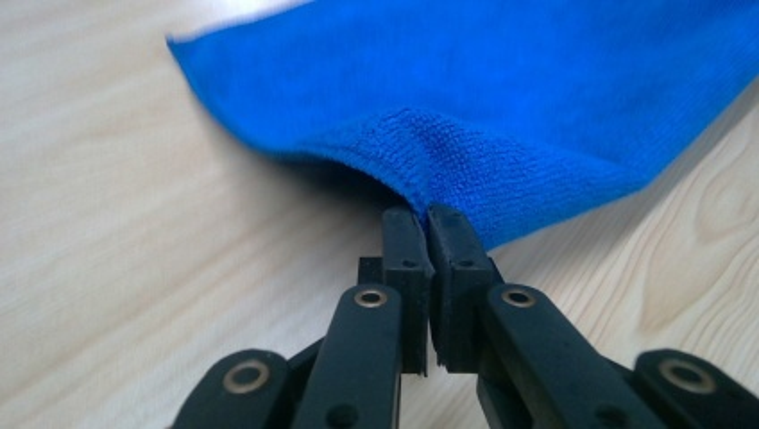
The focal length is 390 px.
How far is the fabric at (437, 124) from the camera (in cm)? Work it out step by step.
Physical size ~ 23.8 cm
Endpoints: (222, 124), (707, 124)
Apparent size = 707 - 222 = 485 px
Distance = focal length * physical size / apparent size = 390 * 23.8 / 485 = 19.1 cm
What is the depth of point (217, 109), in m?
0.202
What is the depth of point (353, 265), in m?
0.157
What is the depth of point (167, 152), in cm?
19.0
